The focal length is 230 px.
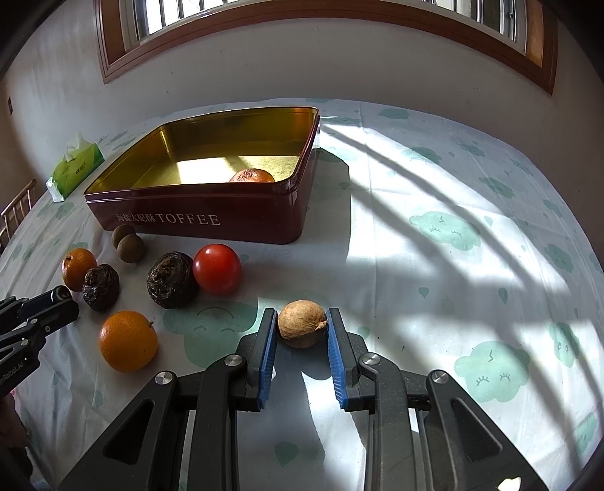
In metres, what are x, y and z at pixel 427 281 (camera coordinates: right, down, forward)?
(0.087, 0.017, 0.141)

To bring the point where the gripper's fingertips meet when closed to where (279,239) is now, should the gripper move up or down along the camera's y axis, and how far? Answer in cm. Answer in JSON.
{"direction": "up", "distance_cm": 4.9}

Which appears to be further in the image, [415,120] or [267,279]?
[415,120]

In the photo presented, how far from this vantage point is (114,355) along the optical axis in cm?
8.8

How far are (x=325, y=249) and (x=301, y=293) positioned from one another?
3.9cm

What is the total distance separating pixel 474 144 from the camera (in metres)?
0.308

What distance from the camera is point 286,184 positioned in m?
0.132

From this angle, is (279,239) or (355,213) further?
(355,213)

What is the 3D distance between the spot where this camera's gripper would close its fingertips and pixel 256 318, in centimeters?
2.7

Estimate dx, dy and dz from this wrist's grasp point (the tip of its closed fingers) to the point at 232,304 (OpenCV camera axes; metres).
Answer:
(-0.043, -0.007, 0.009)

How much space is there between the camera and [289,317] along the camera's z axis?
0.108m

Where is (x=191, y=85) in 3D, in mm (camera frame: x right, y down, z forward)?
(-335, -526, 514)

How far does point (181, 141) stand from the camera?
0.284 m

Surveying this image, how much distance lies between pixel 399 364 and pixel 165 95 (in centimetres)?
88.9

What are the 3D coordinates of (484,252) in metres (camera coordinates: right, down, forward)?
(0.157, -0.004, 0.153)

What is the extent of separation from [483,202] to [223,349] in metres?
0.285

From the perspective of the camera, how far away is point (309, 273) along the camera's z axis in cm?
15.0

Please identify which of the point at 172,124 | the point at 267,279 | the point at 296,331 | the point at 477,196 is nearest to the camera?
the point at 296,331

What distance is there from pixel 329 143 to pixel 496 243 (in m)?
0.227

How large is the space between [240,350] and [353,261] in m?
0.098

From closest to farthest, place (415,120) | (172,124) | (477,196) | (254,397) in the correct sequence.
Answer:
(254,397) < (477,196) < (172,124) < (415,120)

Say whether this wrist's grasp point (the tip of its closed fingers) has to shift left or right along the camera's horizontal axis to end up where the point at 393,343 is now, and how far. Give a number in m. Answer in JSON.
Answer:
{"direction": "right", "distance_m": 0.051}

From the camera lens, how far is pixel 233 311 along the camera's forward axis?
0.135 meters

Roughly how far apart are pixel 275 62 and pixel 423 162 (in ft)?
1.600

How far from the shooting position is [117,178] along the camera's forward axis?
20.8 cm

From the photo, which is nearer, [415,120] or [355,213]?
[355,213]

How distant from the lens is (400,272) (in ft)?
0.480
